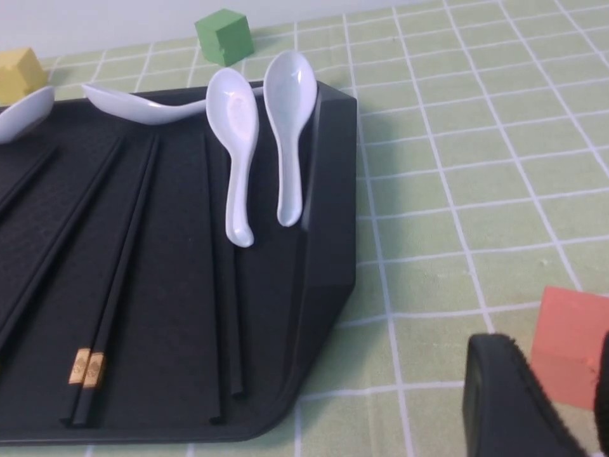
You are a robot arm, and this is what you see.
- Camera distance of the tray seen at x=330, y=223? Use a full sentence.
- The z-distance from the camera to the tray seen at x=330, y=223 is 32.6 centimetres.
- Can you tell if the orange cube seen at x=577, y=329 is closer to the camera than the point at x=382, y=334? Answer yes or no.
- Yes.
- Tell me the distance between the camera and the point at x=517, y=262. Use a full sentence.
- The point at x=517, y=262 sits 31.6 centimetres from the camera.
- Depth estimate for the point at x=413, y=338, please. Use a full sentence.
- From the lens, the point at x=413, y=338 is about 29.1 centimetres away.
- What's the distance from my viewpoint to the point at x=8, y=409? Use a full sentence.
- The point at x=8, y=409 sits 30.2 centimetres from the camera.
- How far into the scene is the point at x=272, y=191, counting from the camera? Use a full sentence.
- From the viewpoint of this photo, the point at x=272, y=191 is 39.9 centimetres away.
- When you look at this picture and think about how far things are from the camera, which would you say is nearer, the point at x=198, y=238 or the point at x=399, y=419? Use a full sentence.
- In this photo, of the point at x=198, y=238 and the point at x=399, y=419, the one closer to the camera is the point at x=399, y=419.
